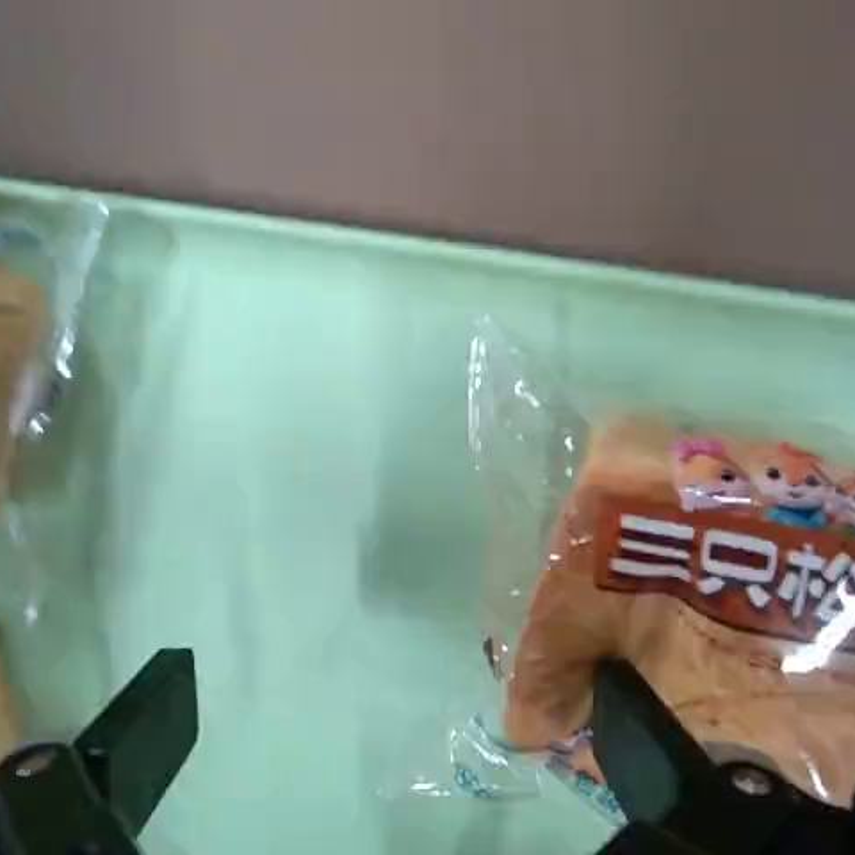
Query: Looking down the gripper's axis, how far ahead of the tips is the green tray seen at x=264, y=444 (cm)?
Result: 3.3
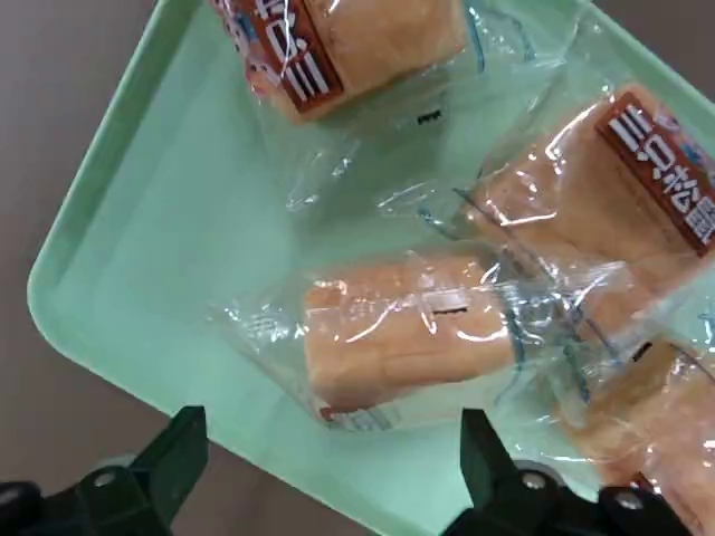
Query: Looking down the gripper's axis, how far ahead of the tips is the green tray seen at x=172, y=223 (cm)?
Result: 5.5
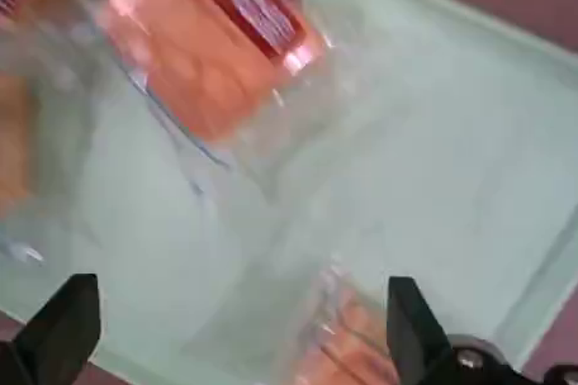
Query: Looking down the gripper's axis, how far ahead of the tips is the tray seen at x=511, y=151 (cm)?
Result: 8.4
